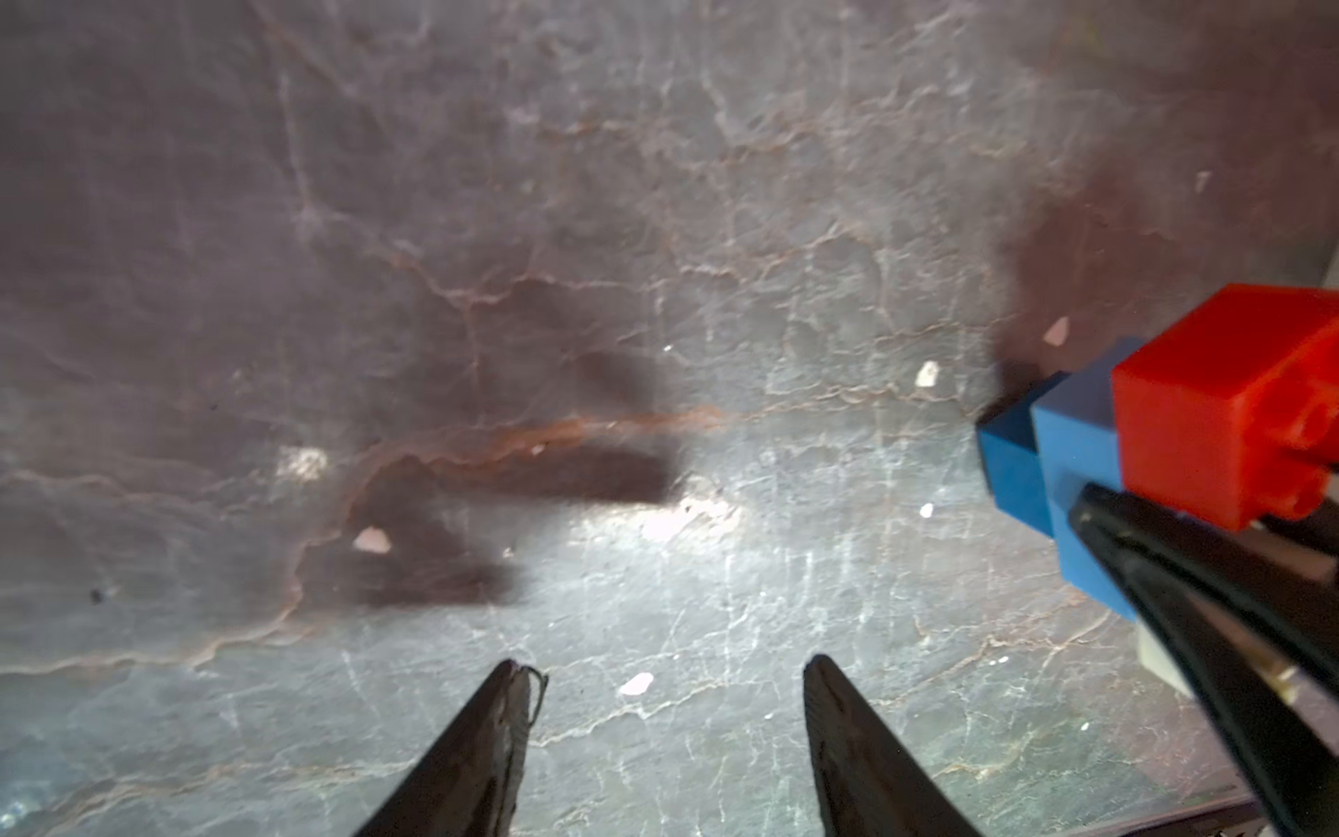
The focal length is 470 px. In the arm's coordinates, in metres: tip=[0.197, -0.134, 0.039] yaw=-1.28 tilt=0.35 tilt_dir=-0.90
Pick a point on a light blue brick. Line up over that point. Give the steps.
Light blue brick: at (1071, 413)
Spot straight below the gripper: (628, 585)
Gap right in the picture ≈ 0.102 m
Gap up in the picture ≈ 0.043 m
Picture right, in the arm's axes = (cos(yaw), sin(yaw)) = (cos(-1.28), sin(-1.28)) = (0.287, -0.958)
Picture up, in the arm's axes = (-sin(yaw), cos(yaw)) = (0.958, 0.287)
Move = gap right × picture right + gap up × picture up = 0.102 × (0.287, -0.958) + 0.043 × (0.958, 0.287) = (0.070, -0.085) m
Target = tip + move = (0.197, -0.134) + (0.070, -0.085) = (0.267, -0.219) m
Length of the move = √(0.070² + (-0.085)²) = 0.110 m
Lined up before the move (within 0.02 m)? 0.110 ≥ 0.02, so no
